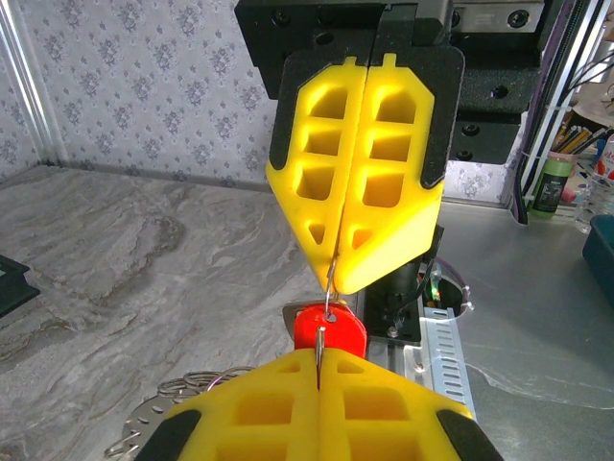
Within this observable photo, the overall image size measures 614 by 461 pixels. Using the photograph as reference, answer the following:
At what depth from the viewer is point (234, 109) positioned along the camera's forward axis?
0.76 m

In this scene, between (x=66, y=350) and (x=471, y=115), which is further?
(x=66, y=350)

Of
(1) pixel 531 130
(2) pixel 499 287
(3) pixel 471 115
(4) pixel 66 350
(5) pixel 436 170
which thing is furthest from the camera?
(1) pixel 531 130

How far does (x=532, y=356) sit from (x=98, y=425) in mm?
472

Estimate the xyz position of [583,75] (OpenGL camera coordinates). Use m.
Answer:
(0.434, 0.248, -0.593)

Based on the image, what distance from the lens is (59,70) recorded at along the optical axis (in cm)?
77.2

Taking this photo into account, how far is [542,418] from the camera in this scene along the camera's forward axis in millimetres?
377

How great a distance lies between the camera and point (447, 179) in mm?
758

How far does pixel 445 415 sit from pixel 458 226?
2.211 ft

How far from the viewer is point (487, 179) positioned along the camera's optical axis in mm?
745

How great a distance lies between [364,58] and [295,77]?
2.1cm

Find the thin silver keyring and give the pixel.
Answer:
[327, 293]

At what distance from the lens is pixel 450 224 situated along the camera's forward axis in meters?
0.69

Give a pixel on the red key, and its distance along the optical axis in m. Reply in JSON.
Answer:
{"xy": [330, 329], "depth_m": 0.098}

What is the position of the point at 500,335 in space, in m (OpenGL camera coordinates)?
(0.236, -0.131, -0.468)

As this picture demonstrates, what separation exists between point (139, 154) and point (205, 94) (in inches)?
8.89

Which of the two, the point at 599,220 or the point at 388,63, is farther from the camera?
the point at 599,220

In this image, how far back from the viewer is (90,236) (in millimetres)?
598

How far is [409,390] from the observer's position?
0.07m
